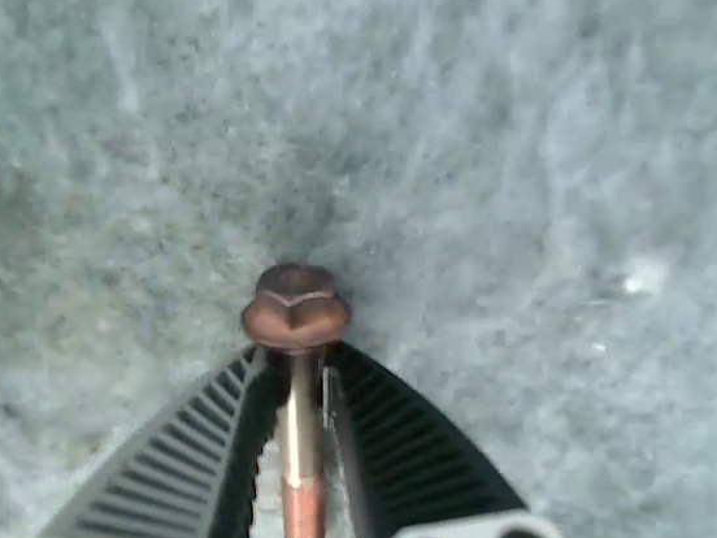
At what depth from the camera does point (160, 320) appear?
11.2 centimetres

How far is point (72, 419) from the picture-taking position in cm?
12.2

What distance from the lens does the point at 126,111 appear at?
98 mm

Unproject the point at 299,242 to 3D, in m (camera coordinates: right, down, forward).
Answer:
(-0.011, -0.005, 0.106)

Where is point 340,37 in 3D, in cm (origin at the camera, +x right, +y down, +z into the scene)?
(-0.3, -3.6, 9.3)

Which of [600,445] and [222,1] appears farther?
[600,445]

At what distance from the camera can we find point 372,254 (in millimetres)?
107

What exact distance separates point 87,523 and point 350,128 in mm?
71

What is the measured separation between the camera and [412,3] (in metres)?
0.091

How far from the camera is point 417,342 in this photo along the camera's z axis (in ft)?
0.372

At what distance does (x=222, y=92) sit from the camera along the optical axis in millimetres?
96

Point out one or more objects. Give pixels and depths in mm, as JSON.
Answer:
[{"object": "bolt", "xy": [301, 417], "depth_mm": 113}]

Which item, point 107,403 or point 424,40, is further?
point 107,403

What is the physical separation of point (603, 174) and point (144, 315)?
8.7 centimetres

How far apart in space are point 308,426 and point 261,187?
47 mm

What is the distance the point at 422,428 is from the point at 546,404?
34mm

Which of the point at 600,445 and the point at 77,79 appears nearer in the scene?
the point at 77,79

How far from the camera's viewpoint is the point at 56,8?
9.2 cm
